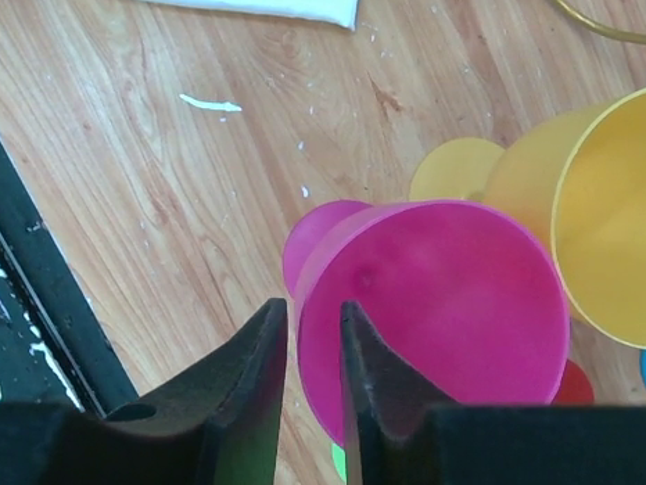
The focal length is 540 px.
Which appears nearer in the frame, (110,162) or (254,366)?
(254,366)

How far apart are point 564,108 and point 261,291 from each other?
0.214 metres

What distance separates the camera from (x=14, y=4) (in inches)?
11.23

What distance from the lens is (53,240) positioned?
0.982ft

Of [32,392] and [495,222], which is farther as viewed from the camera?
[32,392]

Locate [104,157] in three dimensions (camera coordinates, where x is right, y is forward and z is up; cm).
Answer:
(-12.0, 29.8, 4.7)

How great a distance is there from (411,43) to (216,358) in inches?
10.27

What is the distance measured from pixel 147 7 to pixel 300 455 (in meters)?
0.271

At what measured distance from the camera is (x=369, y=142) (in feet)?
1.028

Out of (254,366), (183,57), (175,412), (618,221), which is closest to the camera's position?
(175,412)

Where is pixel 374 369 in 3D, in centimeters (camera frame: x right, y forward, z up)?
(0.9, 9.4, -2.2)

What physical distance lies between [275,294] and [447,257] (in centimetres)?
14.7

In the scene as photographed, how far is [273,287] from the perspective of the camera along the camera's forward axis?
315mm

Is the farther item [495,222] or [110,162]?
[110,162]

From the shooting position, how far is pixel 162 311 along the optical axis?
0.309 metres

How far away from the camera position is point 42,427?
3.9 cm

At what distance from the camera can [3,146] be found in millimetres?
291

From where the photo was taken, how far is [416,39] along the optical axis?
311 millimetres

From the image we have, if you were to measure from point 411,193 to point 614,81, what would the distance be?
0.481ft

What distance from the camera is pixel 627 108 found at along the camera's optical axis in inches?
6.74

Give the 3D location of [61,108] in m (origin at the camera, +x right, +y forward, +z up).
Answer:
(-0.141, 0.293, 0.072)

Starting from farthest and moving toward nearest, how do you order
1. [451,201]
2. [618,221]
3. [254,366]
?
[618,221], [451,201], [254,366]
